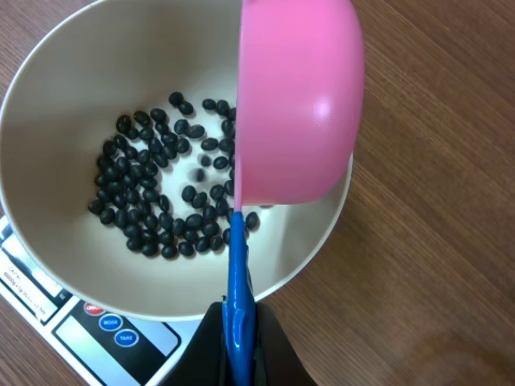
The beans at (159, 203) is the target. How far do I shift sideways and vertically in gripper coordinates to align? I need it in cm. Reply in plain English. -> It's 5.2 centimetres to the left and 2.5 centimetres down.
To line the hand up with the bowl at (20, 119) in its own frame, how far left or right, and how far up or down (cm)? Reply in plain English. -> The in-plane displacement from the gripper axis to the bowl at (20, 119) amounts to 10.7 centimetres to the left and 3.4 centimetres up.
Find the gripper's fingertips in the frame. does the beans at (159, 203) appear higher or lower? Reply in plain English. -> The beans at (159, 203) is higher in the frame.
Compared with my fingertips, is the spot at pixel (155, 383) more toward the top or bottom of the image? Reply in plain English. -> The spot at pixel (155, 383) is nearer the bottom of the image than the fingertips.
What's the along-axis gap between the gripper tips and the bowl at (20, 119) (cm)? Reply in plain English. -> Approx. 9.5 centimetres.
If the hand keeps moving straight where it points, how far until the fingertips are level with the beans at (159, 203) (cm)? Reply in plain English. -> 12.2 centimetres or so.
